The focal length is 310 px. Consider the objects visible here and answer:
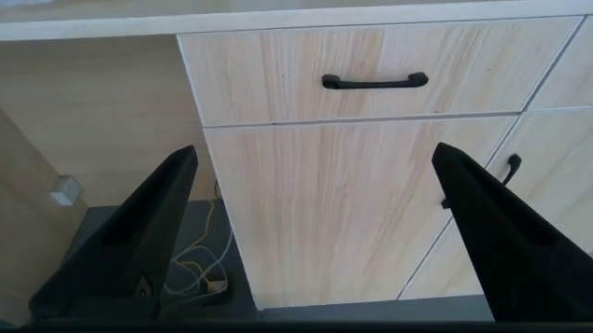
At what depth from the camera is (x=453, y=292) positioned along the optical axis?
1.039 meters

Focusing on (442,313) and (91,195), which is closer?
(442,313)

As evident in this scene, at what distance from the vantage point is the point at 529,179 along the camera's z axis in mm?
657

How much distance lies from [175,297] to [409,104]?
1013 millimetres

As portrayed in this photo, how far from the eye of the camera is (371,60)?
1.187ft

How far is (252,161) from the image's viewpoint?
0.491m

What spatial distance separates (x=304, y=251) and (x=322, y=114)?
45.0 cm

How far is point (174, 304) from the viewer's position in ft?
3.422

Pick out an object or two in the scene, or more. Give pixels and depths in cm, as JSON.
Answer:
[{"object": "drawer", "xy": [372, 83], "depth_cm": 37.7}]

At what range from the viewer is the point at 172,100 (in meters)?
0.915

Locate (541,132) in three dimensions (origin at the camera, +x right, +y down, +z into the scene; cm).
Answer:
(42.5, -5.9, 52.7)

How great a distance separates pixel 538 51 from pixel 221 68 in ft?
1.300

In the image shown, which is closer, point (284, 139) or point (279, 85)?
point (279, 85)

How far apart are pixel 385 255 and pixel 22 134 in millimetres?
1170

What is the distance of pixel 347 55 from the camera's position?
1.160 ft

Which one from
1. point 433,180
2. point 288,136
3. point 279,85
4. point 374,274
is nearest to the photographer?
point 279,85

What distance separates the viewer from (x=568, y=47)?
1.274 ft

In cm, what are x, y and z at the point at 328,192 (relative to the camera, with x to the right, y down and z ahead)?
(6.1, 5.0, 59.2)
